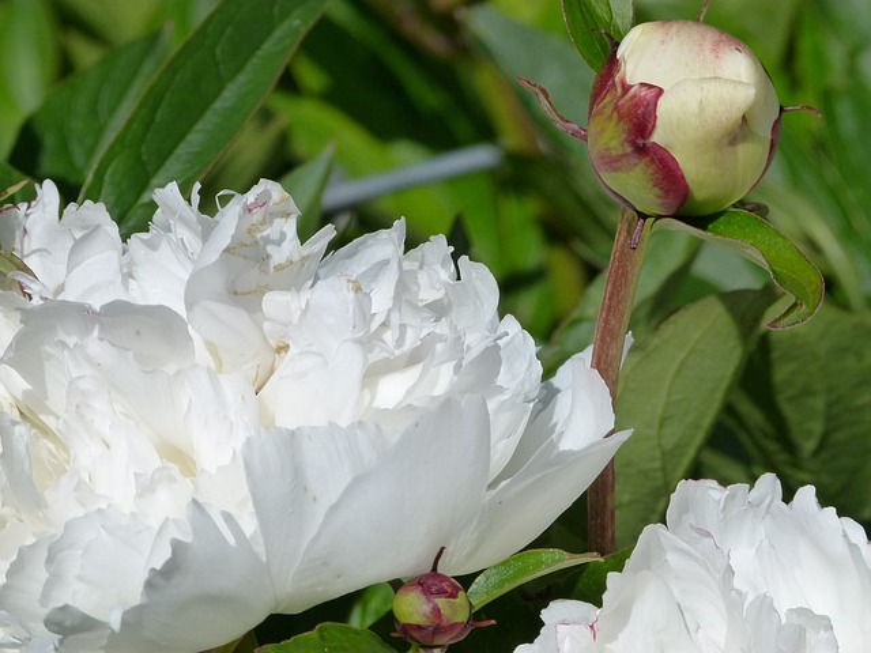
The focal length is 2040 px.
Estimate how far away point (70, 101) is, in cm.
57.2
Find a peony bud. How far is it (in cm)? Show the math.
Location: (682, 120)
Edges: (659, 214), (704, 23)
Apparent size = sqrt((704 - 659)**2 + (214 - 23)**2) = 196 px
True size ~ 3.8 cm
Distance = focal length * true size / apparent size = 2040 * 3.8 / 196 = 39.6 cm
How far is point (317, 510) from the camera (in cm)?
36.4
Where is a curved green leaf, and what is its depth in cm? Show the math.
Location: (765, 256)
Edges: (660, 218), (821, 301)
Apparent size = sqrt((821 - 660)**2 + (301 - 218)**2) = 181 px
True size ~ 3.5 cm
Distance = focal length * true size / apparent size = 2040 * 3.5 / 181 = 39.4 cm
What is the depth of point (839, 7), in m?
0.76
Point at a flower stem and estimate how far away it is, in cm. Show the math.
Location: (611, 358)
Edges: (598, 551), (628, 208)
Apparent size = sqrt((628 - 598)**2 + (551 - 208)**2) = 344 px
True size ~ 7.0 cm
Distance = focal length * true size / apparent size = 2040 * 7.0 / 344 = 41.5 cm
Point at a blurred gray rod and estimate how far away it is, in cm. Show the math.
Location: (410, 177)
Edges: (321, 202), (501, 151)
Apparent size = sqrt((501 - 321)**2 + (202 - 151)**2) = 187 px
True size ~ 6.5 cm
Distance = focal length * true size / apparent size = 2040 * 6.5 / 187 = 70.9 cm
